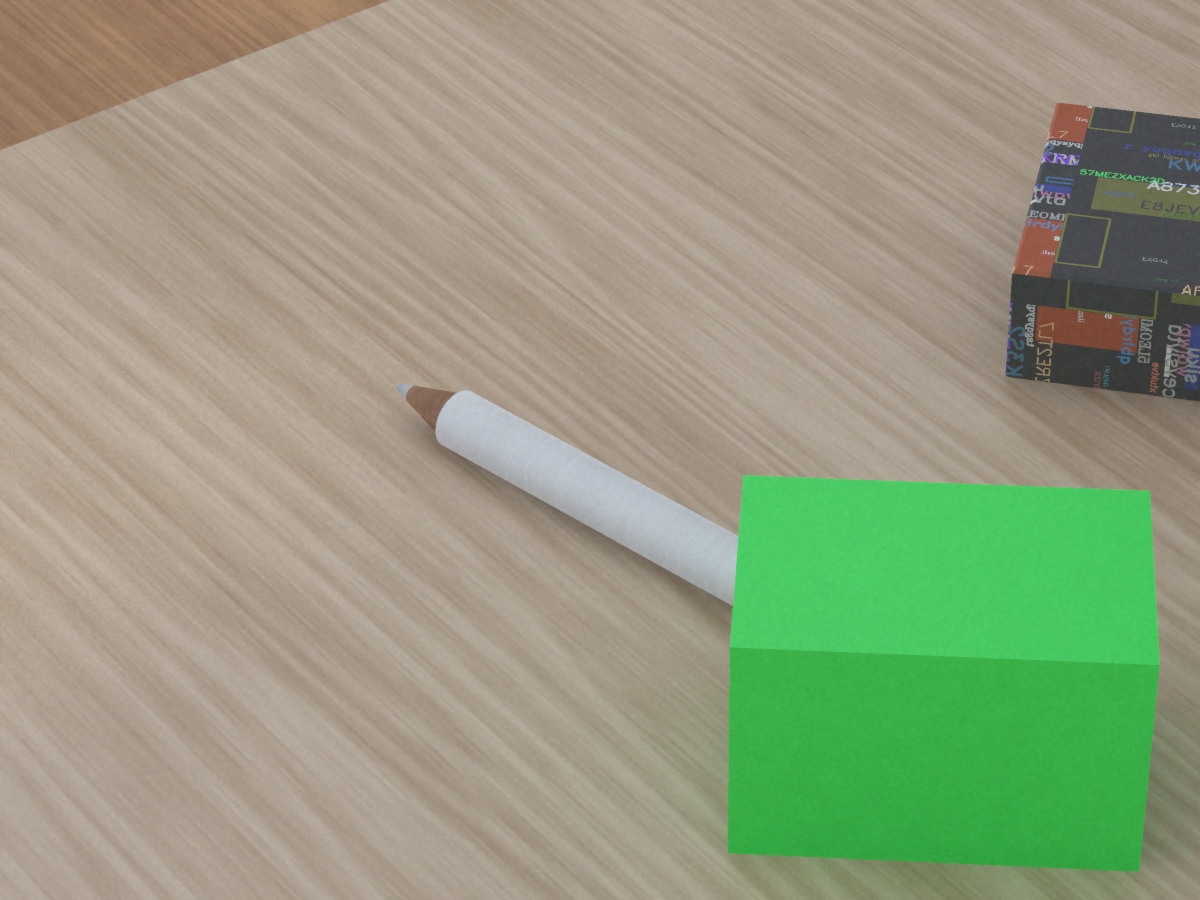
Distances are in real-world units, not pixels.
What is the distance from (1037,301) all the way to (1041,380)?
21 mm

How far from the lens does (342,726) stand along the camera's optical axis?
0.78m

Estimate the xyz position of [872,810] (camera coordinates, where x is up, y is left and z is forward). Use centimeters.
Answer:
(-6.8, -5.2, 73.7)

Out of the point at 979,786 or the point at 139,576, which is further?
the point at 139,576

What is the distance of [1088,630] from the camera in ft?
2.35

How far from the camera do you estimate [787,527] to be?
0.74m

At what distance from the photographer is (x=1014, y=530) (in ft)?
2.43

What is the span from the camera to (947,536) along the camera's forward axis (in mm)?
740

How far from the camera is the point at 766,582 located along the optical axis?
2.394ft

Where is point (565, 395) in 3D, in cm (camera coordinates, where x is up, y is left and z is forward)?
(1.2, 0.8, 86.4)

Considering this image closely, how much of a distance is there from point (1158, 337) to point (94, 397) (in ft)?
0.77

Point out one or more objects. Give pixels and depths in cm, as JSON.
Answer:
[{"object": "block", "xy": [942, 673], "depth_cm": 71.5}]

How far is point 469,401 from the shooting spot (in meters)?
0.84

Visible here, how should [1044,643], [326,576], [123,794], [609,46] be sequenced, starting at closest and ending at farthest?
[1044,643], [123,794], [326,576], [609,46]

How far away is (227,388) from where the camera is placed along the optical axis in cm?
86.7

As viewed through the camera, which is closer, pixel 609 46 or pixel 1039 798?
pixel 1039 798

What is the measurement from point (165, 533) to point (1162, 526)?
0.21 meters

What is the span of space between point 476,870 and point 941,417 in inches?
6.81
